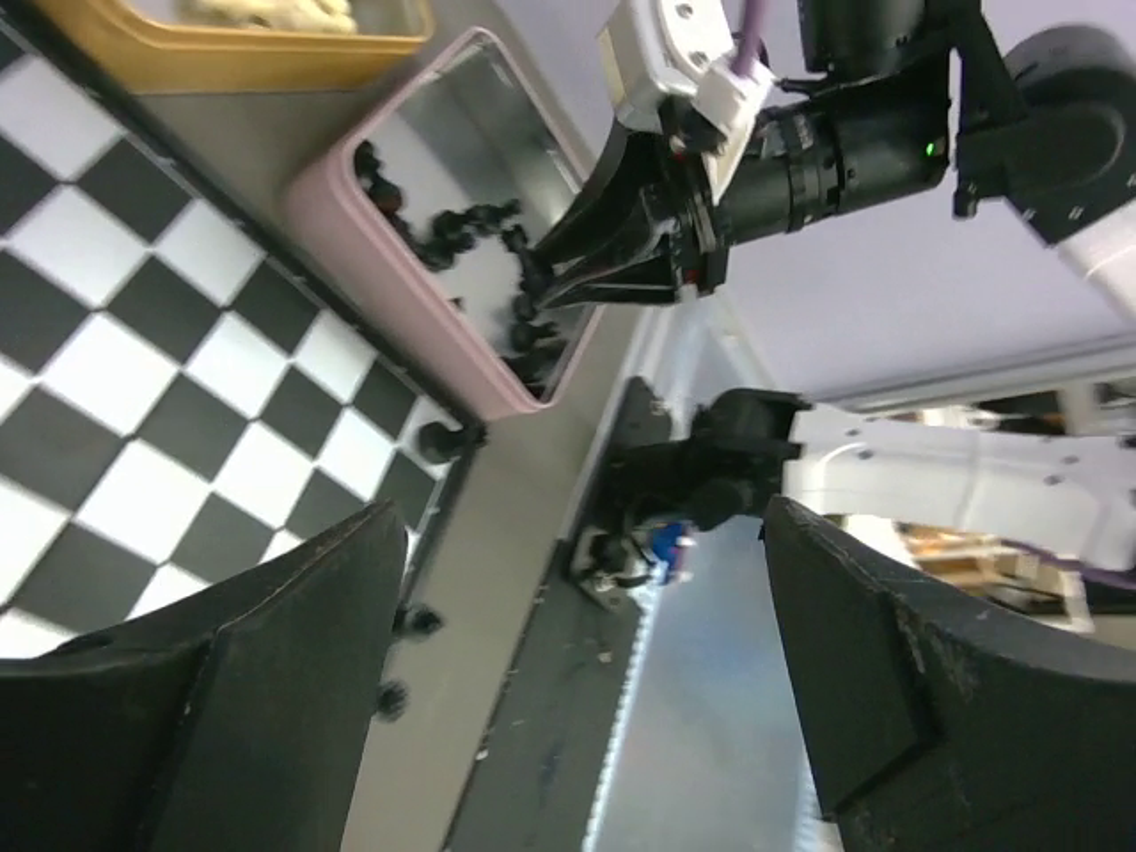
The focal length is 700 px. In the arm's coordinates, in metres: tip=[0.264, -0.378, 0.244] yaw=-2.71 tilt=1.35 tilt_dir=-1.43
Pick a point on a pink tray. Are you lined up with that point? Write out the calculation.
Pink tray: pixel (471, 107)
Where the gripper would land if lowered straight down: (174, 583)
Error right in the image ≈ 0.136 m
Error up in the image ≈ 0.343 m
Image right, in the arm's axes = (cos(yaw), sin(yaw)) = (cos(-2.71), sin(-2.71)) = (-0.908, -0.418)
Image up, in the arm's axes = (-sin(yaw), cos(yaw)) = (0.418, -0.908)
Move = error right * image right + error up * image up = 0.136 * (-0.908, -0.418) + 0.343 * (0.418, -0.908) = (0.020, -0.368) m
Goal = tip + move = (0.264, -0.378) + (0.020, -0.368) = (0.284, -0.746) m
Distance to move = sqrt(0.020^2 + (-0.368)^2) = 0.369 m
Lined up (within 0.02 m)? 0.369 >= 0.02, so no
